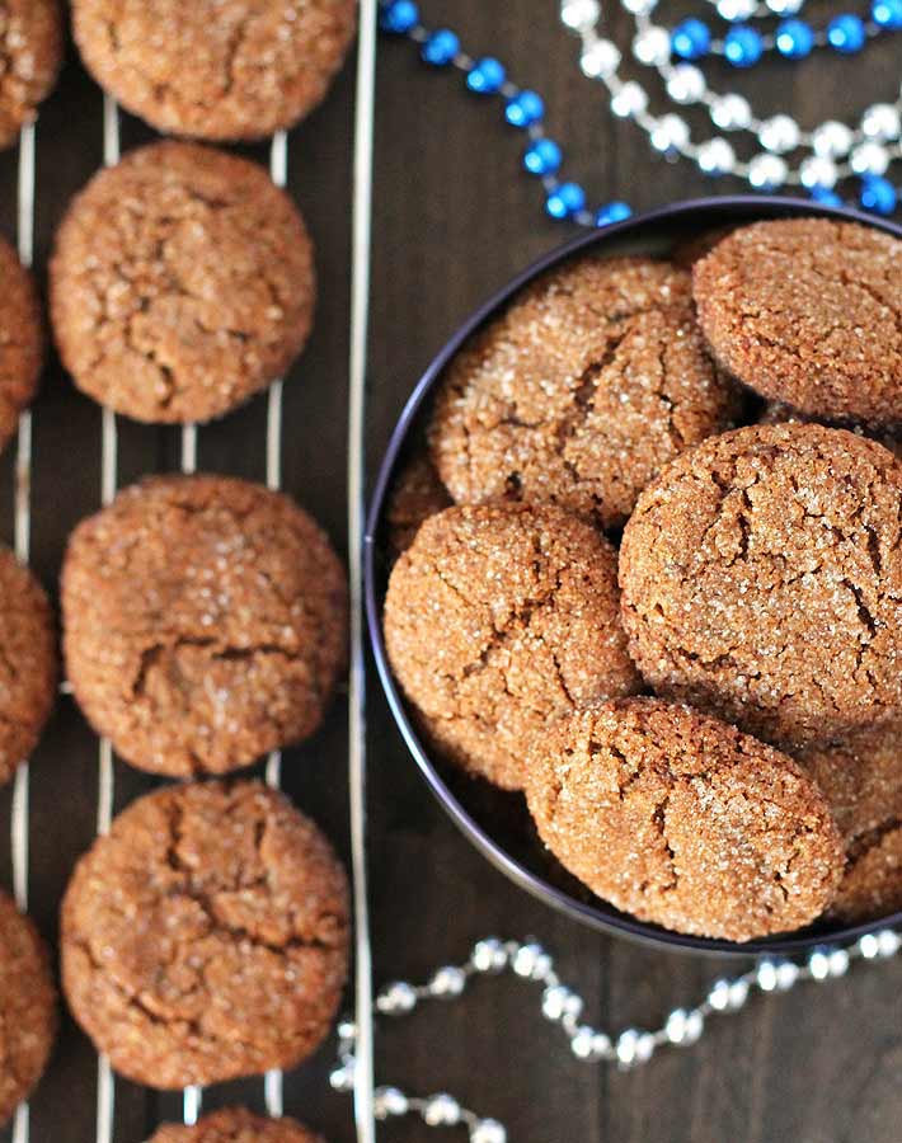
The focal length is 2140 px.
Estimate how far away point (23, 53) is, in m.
0.45
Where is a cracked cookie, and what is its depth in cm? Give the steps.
Pixel: (684, 821)
Edge pixels: (531, 755), (836, 887)
Apparent size = √((836 − 531)² + (887 − 755)²) = 332 px
True size ≈ 6.2 cm
Depth = focal length × true size / apparent size = 2140 × 6.2 / 332 = 40.0 cm
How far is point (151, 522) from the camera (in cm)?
45.7
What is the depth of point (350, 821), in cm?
48.2
